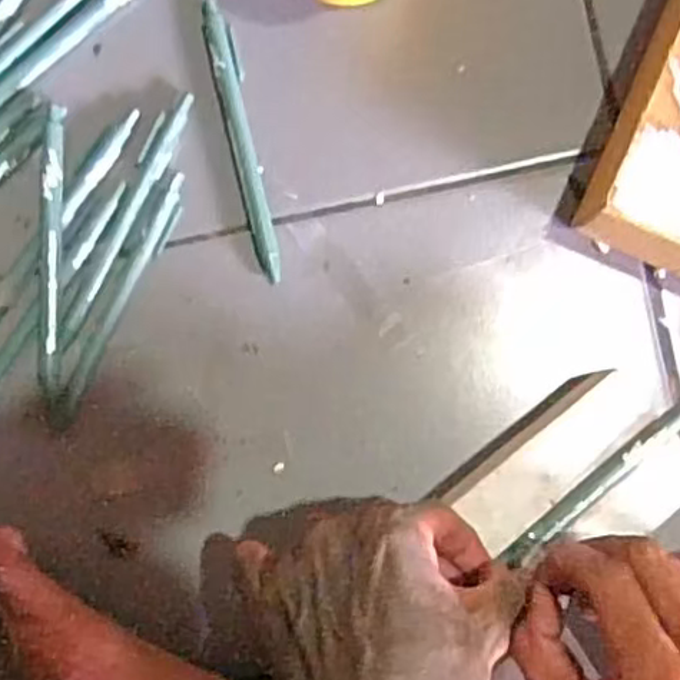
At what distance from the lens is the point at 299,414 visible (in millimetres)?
448

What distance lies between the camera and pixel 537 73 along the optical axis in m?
0.458

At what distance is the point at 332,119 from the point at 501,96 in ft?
0.289

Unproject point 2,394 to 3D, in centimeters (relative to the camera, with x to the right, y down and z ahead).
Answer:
(-16.8, 2.7, 44.1)

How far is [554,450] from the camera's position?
40.9 centimetres

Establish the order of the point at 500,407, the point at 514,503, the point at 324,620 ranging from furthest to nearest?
the point at 500,407 > the point at 514,503 > the point at 324,620

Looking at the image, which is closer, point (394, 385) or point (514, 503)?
point (514, 503)

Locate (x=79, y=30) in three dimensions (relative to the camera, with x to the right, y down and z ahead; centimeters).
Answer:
(-13.1, -15.5, 45.5)

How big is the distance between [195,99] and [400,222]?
120 mm

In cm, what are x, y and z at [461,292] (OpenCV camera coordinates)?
(6.3, -2.4, 45.1)

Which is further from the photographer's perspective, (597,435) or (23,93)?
(23,93)

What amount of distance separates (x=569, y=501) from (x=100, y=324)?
0.803 feet

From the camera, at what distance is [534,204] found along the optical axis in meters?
0.453

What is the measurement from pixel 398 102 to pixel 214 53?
9.6 centimetres

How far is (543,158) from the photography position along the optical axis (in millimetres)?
454

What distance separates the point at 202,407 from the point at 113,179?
0.401 ft

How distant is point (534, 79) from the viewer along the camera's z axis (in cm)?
45.8

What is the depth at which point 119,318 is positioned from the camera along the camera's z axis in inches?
17.56

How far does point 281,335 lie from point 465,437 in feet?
0.355

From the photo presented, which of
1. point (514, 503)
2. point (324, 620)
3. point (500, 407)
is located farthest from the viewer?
point (500, 407)

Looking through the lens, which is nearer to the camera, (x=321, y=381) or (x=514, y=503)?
(x=514, y=503)

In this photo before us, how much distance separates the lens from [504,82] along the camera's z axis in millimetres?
459

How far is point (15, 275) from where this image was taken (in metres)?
0.442
